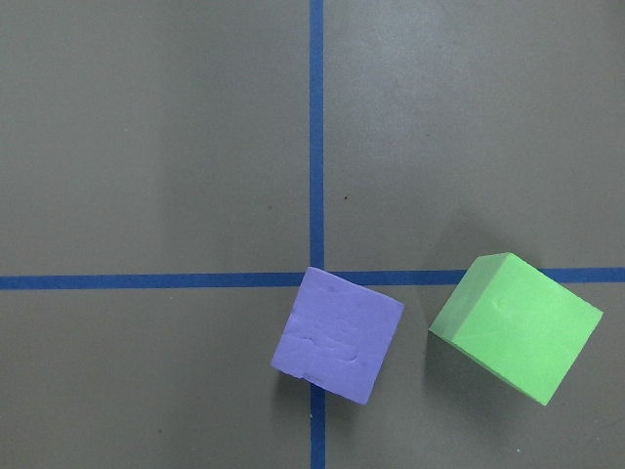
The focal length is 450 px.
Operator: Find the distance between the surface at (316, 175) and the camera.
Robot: 32.5 cm
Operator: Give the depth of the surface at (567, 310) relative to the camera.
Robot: 24.8 cm
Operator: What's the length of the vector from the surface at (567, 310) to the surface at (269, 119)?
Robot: 22.9 cm
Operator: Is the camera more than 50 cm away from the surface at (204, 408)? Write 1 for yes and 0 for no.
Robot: 0
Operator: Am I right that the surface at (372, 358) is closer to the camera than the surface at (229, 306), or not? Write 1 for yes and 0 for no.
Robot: 1
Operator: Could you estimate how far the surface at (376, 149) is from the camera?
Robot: 32.4 cm
